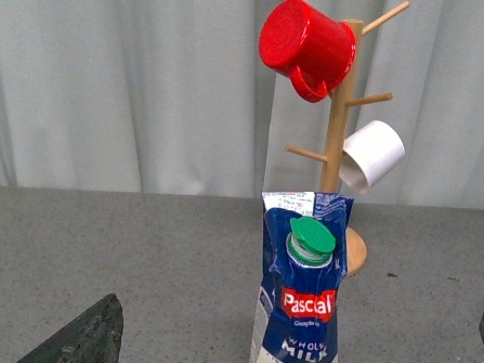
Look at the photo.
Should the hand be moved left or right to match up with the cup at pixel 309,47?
right
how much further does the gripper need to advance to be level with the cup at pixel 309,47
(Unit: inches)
13.4 inches
